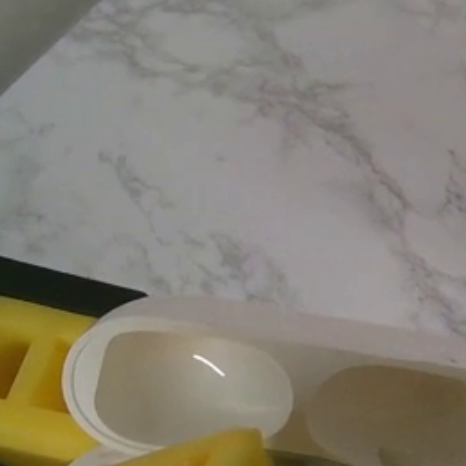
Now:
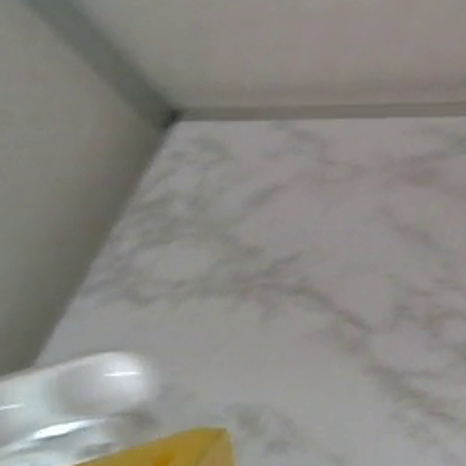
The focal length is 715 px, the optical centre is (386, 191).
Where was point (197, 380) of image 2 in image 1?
[185, 189]
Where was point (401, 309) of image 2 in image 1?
[454, 196]
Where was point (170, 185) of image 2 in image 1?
out of view
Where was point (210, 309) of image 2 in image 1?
[221, 112]
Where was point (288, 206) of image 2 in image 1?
[348, 23]
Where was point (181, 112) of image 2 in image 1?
out of view
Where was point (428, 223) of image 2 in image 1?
out of view
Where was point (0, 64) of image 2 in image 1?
out of view
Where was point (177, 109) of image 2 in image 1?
out of view
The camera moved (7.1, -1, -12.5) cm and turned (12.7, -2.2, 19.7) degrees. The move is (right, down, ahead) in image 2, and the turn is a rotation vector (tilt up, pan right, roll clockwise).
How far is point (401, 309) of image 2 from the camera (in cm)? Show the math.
In image 1: (454, 196)
Lens distortion: small
Without the rotation = (454, 196) rotated by (-12.7, 2.2, -19.7) degrees = (508, 326)
Disparity in x = 508 - 401 = 107 px
Pixels from centre = 508 - 386 = 122 px
Depth = (focal length * move right - pixels from centre * move ahead) / disparity = (715 * 7.1 - 122 * (-12.5)) / 107 = (5076.5 - (-1525)) / 107 = 6601.5 / 107 = 61.7 cm
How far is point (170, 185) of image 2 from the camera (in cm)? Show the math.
In image 1: out of view, so can't triangulate
Estimated depth ~ 85.9 cm
